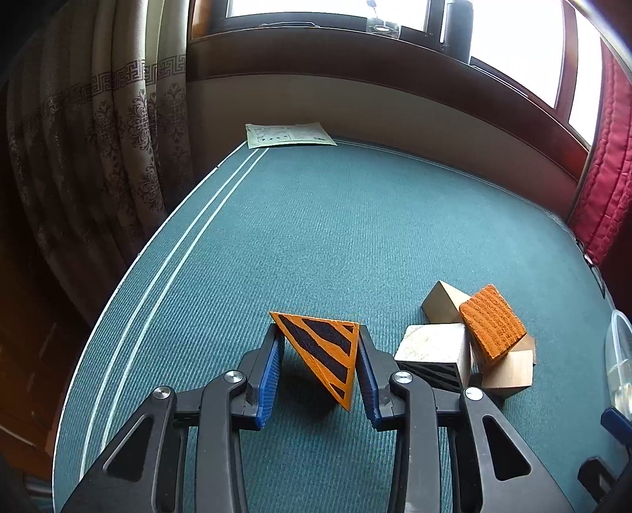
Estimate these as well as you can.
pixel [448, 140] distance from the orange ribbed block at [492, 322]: 0.47 metres
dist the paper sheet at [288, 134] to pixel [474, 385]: 0.43 metres
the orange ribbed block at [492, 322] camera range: 0.11 metres
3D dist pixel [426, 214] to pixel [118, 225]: 0.70 metres
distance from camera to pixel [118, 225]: 0.49 metres
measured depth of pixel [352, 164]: 0.33 metres
